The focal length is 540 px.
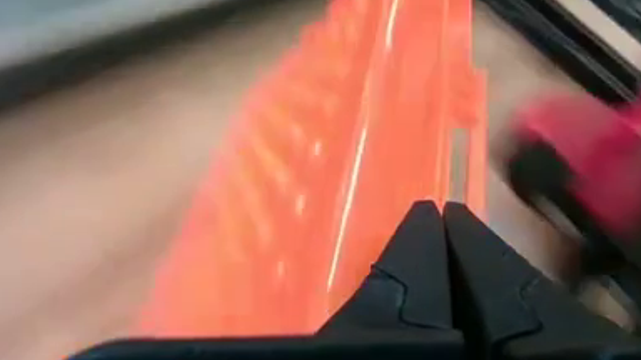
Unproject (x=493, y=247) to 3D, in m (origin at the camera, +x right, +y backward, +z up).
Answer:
(0.027, -0.082, -0.011)

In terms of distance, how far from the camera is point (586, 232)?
27.2 centimetres

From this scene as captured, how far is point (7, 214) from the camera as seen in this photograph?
0.242 meters

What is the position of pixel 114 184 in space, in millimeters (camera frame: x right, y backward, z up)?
(-93, -264, -1)

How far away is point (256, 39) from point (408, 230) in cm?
28.1

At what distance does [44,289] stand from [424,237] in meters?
0.192

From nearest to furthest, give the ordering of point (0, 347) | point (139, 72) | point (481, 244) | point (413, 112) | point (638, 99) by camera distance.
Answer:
point (481, 244) < point (413, 112) < point (0, 347) < point (139, 72) < point (638, 99)

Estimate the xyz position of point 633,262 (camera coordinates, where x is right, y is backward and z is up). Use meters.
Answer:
(0.156, -0.253, -0.042)

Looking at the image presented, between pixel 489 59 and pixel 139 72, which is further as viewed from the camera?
pixel 489 59

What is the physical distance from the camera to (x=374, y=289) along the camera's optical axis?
0.071 metres

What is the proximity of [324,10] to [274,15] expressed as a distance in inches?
1.66

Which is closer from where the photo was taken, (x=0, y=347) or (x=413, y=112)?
(x=413, y=112)

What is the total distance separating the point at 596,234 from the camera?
10.49 inches

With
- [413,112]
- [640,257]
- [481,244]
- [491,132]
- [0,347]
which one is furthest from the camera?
[491,132]

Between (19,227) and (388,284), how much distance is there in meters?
0.213

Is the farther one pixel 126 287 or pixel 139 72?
pixel 139 72

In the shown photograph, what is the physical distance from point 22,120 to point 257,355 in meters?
0.267

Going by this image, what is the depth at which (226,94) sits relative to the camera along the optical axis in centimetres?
31.5

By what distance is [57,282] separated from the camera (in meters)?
0.234

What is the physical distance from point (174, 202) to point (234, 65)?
10.1cm

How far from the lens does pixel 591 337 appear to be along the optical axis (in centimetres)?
5.7

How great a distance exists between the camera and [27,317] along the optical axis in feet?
0.735

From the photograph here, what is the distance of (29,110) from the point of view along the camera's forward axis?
0.270 m
